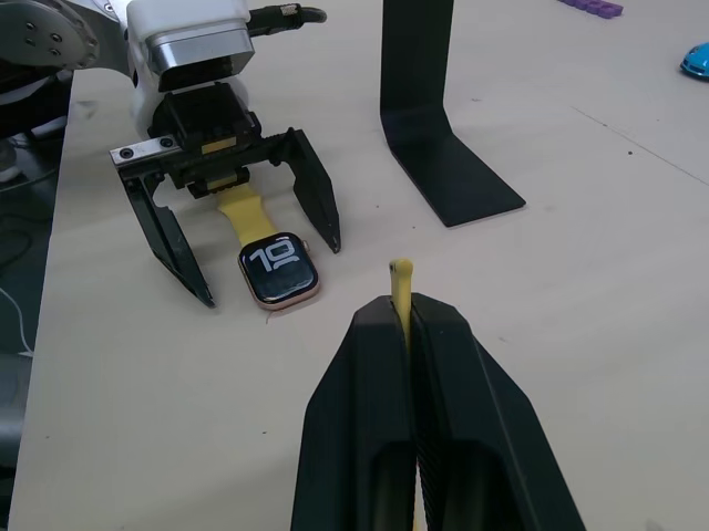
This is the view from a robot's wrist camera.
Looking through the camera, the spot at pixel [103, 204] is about 27.9 cm away.
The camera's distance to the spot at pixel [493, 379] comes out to 7.0 cm.
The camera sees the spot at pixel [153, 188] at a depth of 22.0 cm.
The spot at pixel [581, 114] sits 34.6 cm from the camera.
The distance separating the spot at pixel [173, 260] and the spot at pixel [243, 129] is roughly 7.5 cm.
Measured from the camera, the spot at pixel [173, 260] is 20.8 cm away.
